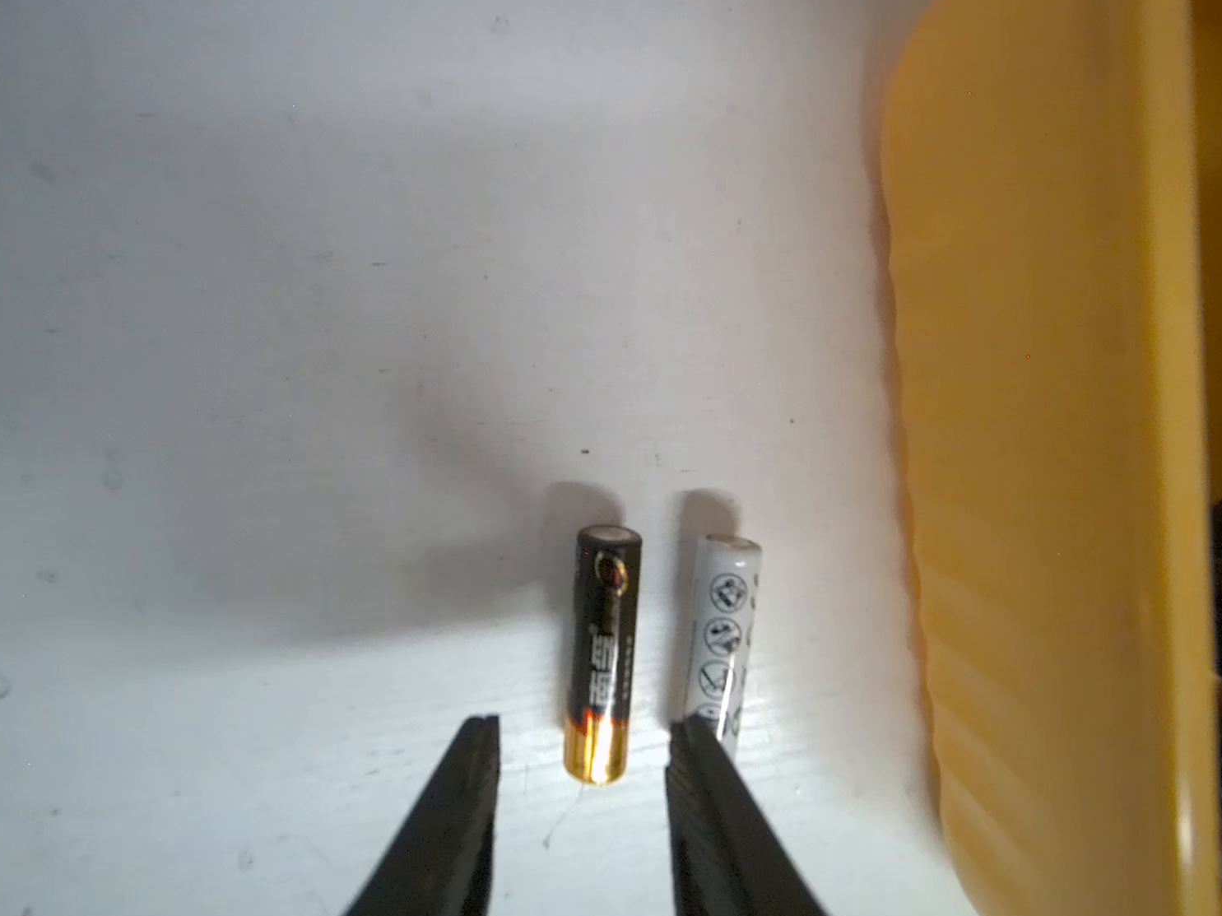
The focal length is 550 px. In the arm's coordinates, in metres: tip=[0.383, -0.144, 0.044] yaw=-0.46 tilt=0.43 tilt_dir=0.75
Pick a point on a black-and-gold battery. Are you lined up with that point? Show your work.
Black-and-gold battery: at (600, 669)
Spot straight below the gripper: (572, 675)
Gap right in the picture ≈ 0.006 m
Gap up in the picture ≈ 0.002 m
Picture right, in the arm's axes = (cos(yaw), sin(yaw)) = (cos(-0.46), sin(-0.46)) = (0.896, -0.444)
Picture up, in the arm's axes = (-sin(yaw), cos(yaw)) = (0.444, 0.896)
Move = gap right * picture right + gap up * picture up = 0.006 * (0.896, -0.444) + 0.002 * (0.444, 0.896) = (0.006, -0.001) m
New position = tip + move = (0.383, -0.144) + (0.006, -0.001) = (0.389, -0.145) m
Length of the move = sqrt(0.006^2 + (-0.001)^2) = 0.006 m
Lined up (within 0.02 m)? 0.006 < 0.02, so yes
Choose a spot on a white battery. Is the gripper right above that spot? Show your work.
White battery: at (724, 625)
Spot straight below the gripper: (572, 675)
Gap right in the picture ≈ 0.032 m
Gap up in the picture ≈ 0.009 m
Picture right, in the arm's axes = (cos(yaw), sin(yaw)) = (cos(-0.46), sin(-0.46)) = (0.896, -0.444)
Picture up, in the arm's axes = (-sin(yaw), cos(yaw)) = (0.444, 0.896)
Move = gap right * picture right + gap up * picture up = 0.032 * (0.896, -0.444) + 0.009 * (0.444, 0.896) = (0.033, -0.006) m
New position = tip + move = (0.383, -0.144) + (0.033, -0.006) = (0.416, -0.150) m
Length of the move = sqrt(0.033^2 + (-0.006)^2) = 0.034 m
Lined up (within 0.02 m)? 0.034 >= 0.02, so no
